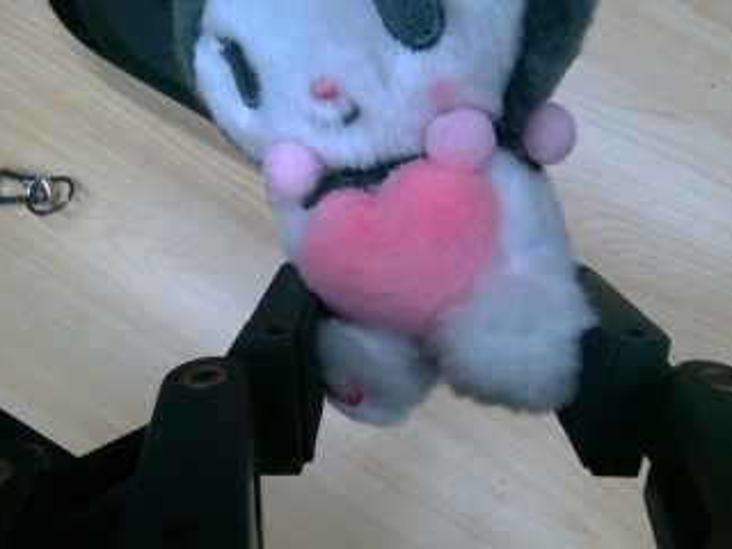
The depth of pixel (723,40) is 11 in.
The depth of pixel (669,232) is 11 in.
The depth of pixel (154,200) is 12 in.
